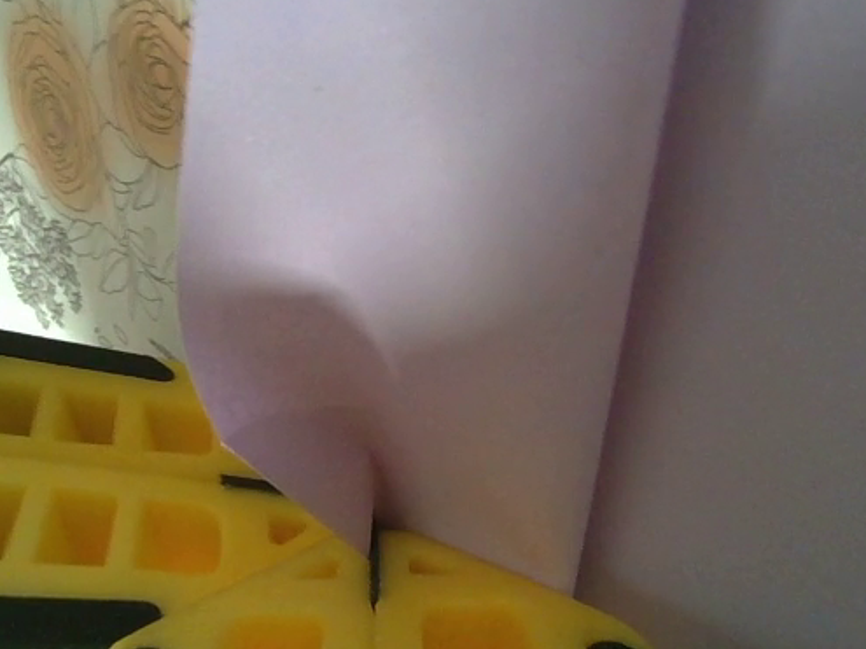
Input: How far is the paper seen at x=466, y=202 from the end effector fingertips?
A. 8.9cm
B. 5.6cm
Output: B
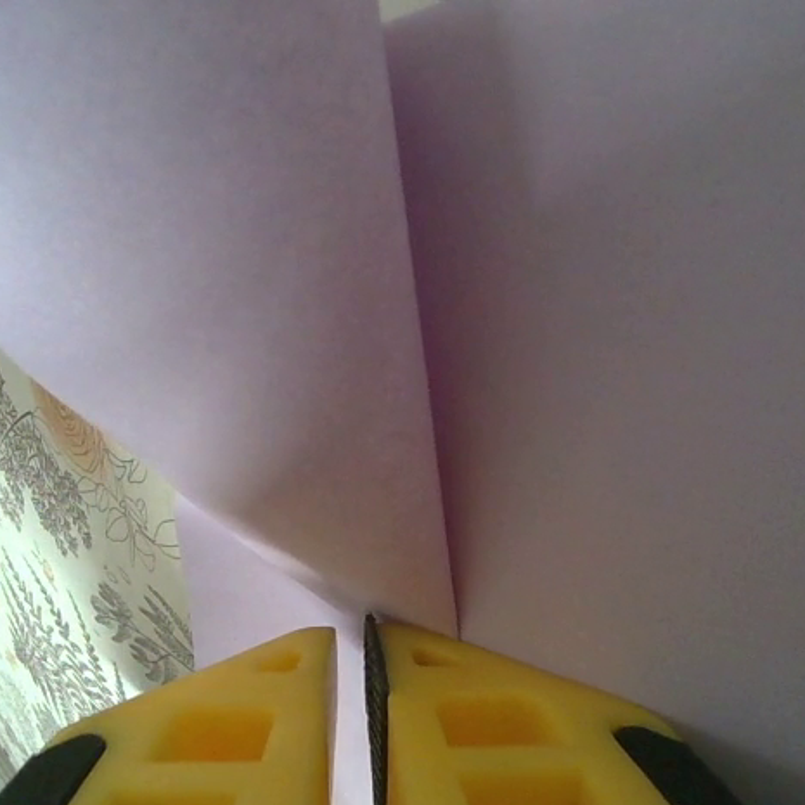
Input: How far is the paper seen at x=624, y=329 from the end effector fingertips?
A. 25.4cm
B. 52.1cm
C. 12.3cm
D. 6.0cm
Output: D
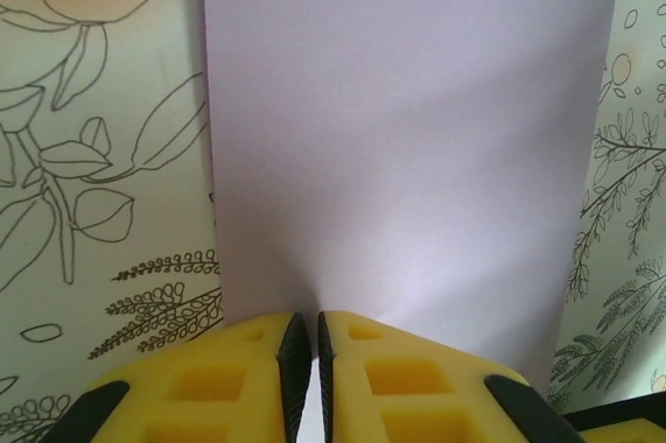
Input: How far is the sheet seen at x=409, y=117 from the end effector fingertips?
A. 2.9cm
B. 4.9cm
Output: B
